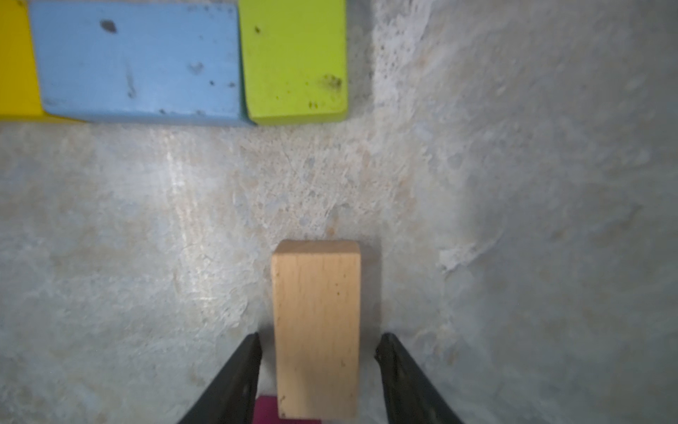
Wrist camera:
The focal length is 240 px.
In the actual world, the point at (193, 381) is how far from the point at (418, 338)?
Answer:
0.101 meters
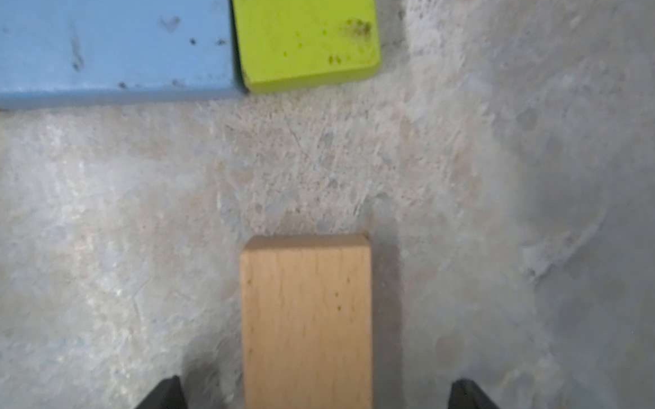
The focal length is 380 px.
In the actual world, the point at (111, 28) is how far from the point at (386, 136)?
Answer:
0.067 meters
